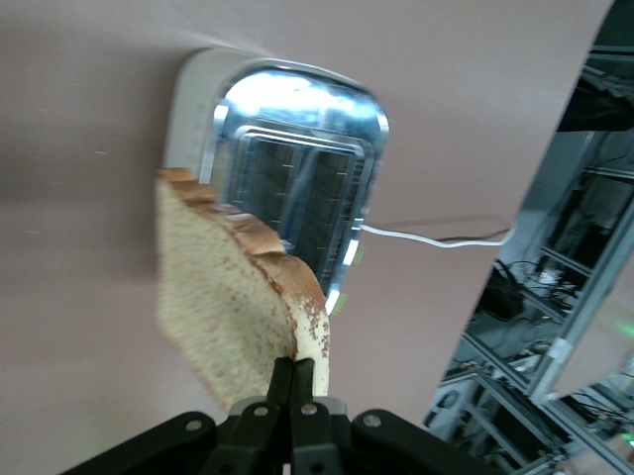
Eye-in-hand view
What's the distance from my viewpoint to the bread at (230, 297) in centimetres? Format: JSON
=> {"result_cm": 17.9}
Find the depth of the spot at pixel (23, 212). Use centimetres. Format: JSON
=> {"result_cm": 38.4}
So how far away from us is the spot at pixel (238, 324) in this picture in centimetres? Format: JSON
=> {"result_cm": 17.8}
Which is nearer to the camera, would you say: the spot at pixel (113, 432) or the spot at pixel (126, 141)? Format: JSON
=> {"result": "spot at pixel (126, 141)"}
